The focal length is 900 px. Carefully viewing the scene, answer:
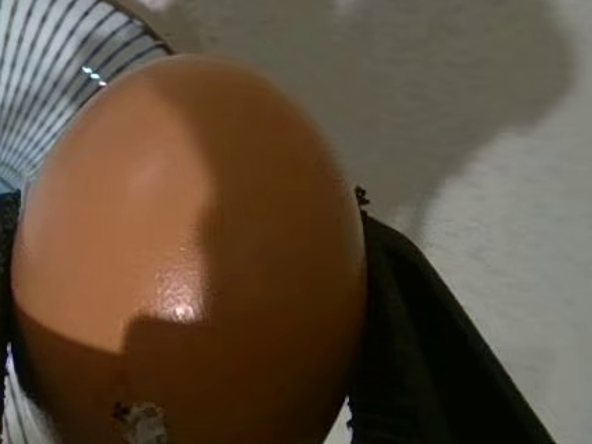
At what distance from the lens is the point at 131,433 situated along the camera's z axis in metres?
0.102

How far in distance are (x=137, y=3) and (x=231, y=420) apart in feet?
0.727

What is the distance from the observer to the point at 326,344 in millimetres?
107

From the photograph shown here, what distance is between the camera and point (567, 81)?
366 mm

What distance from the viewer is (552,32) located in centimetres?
35.9

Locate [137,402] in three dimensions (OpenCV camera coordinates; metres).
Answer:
(-0.018, 0.020, 0.100)

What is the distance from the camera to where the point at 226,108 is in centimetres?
10.9

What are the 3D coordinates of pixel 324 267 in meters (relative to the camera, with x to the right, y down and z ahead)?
(0.003, 0.005, 0.106)

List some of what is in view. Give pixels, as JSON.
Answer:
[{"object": "egg", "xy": [187, 293]}]

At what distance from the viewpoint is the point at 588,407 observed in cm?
40.6

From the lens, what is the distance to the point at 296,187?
0.107 meters

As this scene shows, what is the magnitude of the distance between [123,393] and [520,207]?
28.8cm

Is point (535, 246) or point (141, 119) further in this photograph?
point (535, 246)

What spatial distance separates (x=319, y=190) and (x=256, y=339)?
20 millimetres

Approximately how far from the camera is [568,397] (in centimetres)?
40.0

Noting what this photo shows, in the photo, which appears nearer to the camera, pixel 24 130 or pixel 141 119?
pixel 141 119

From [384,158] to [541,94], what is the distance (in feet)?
0.208

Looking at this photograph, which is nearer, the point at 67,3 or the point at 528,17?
the point at 67,3
